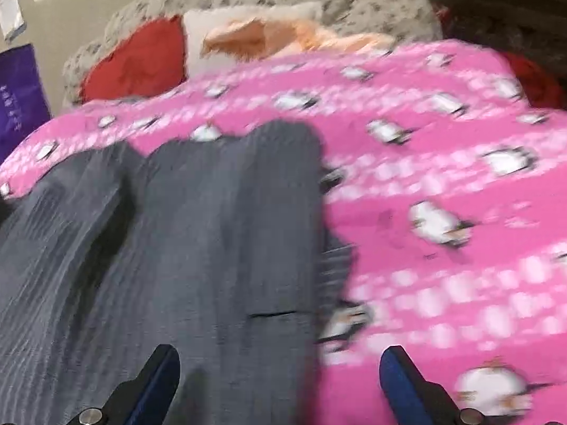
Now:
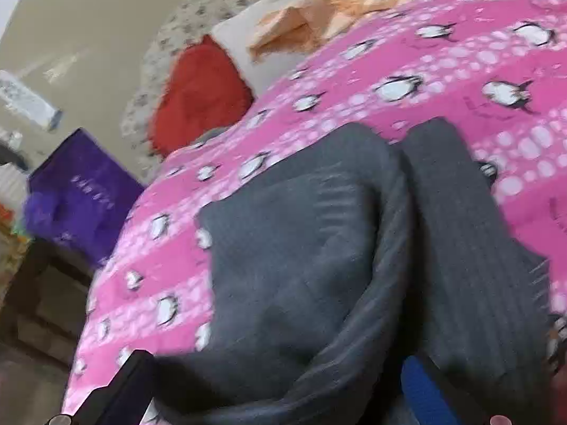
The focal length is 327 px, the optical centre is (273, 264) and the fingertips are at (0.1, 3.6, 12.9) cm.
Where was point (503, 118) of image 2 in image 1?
[375, 146]
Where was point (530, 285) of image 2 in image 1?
[322, 261]
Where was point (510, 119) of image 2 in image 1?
[380, 148]
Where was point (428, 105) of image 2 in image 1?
[312, 118]
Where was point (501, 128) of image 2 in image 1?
[368, 152]
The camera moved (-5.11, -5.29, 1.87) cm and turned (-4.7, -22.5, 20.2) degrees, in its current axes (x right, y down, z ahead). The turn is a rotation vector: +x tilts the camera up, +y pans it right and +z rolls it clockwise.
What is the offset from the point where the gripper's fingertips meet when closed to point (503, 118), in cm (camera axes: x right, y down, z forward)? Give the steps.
In image 1: (375, 146)
Lens distortion: too large to triangulate
Estimated depth ≈ 20.8 cm
Right of the camera ≈ 19.9 cm
Down from the camera ≈ -12.6 cm
From the fingertips = (right, down, depth) − fingertips = (19.9, -12.6, 20.8) − (0.1, 3.6, 12.9) = (19.8, -16.2, 7.9) cm
If I closed now, would that point be between the fingertips? no
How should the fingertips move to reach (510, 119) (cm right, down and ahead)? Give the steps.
In image 1: (380, 148)
Lens distortion: too large to triangulate
Estimated depth ≈ 20.2 cm
Right of the camera ≈ 20.1 cm
Down from the camera ≈ -12.4 cm
From the fingertips = (right, down, depth) − fingertips = (20.1, -12.4, 20.2) − (0.1, 3.6, 12.9) = (20.0, -16.0, 7.3) cm
If I closed now, would that point be between the fingertips? no
